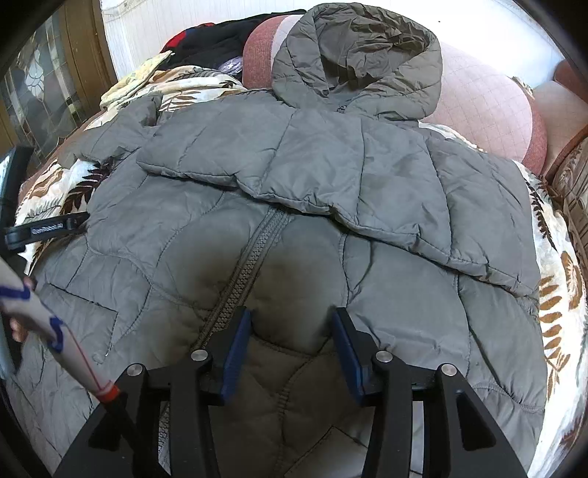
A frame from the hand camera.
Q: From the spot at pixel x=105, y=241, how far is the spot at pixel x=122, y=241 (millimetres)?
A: 22 mm
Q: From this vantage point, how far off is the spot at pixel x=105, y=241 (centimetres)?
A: 14.4 cm
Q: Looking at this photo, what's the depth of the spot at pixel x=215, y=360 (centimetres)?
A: 7.2 cm
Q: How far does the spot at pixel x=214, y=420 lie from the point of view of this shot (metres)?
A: 0.086 m
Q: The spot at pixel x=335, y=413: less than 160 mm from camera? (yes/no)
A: Yes
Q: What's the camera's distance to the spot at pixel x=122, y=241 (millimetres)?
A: 144 mm
